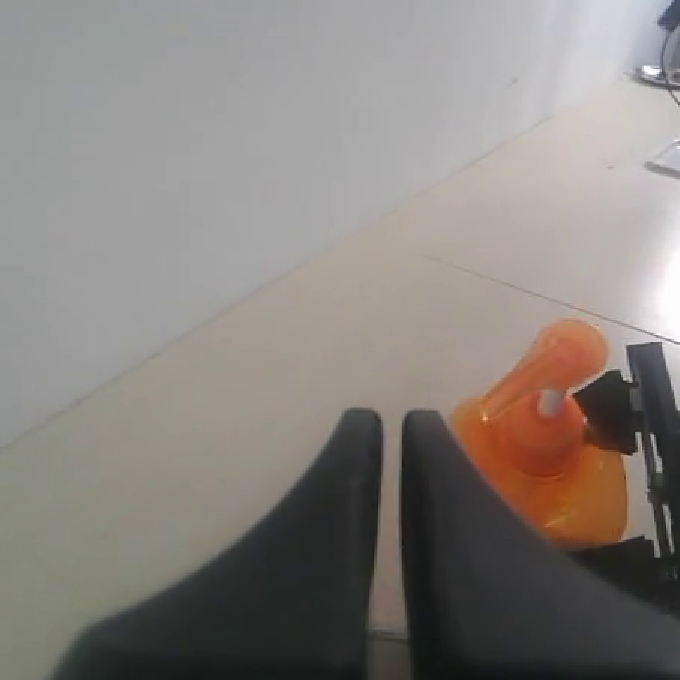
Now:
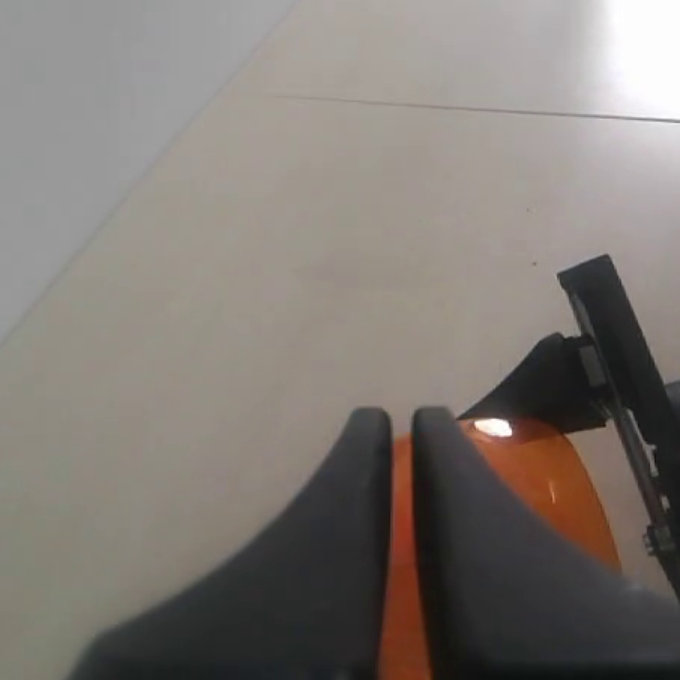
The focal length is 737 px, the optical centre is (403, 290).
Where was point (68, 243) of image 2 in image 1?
[246, 319]
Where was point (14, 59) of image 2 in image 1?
[265, 186]
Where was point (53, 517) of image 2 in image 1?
[201, 493]
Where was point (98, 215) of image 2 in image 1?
[270, 306]
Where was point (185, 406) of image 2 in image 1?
[309, 447]
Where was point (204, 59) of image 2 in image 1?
[372, 221]
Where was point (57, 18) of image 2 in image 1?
[297, 169]
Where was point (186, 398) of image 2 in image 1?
[311, 442]
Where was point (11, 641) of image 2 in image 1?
[156, 564]
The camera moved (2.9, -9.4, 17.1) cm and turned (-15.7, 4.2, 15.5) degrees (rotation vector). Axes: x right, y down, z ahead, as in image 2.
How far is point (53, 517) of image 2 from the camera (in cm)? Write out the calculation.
Match in image 1: (201, 493)
Lens distortion: small
Corrected for the turn = (201, 493) rotated by (15.7, -4.2, -15.5) degrees = (187, 342)
Parallax in y = 342 − 517 = -175 px
Pixels from centre = 342 − 290 = 52 px
Depth = (focal length × move down − pixels from centre × move ahead) / parallax = (737 × (-9.4) − 52 × 17.1) / (-175) = (-6927.8 − 889.2) / (-175) = -7817 / (-175) = 44.7 cm
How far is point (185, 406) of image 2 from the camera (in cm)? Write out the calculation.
Match in image 1: (309, 447)
Lens distortion: small
Corrected for the turn = (309, 447) rotated by (15.7, -4.2, -15.5) degrees = (275, 272)
Parallax in y = 272 − 406 = -134 px
Pixels from centre = 272 − 290 = -18 px
Depth = (focal length × move down − pixels from centre × move ahead) / parallax = (737 × (-9.4) − (-18) × 17.1) / (-134) = (-6927.8 − (-307.8)) / (-134) = -6620 / (-134) = 49.4 cm
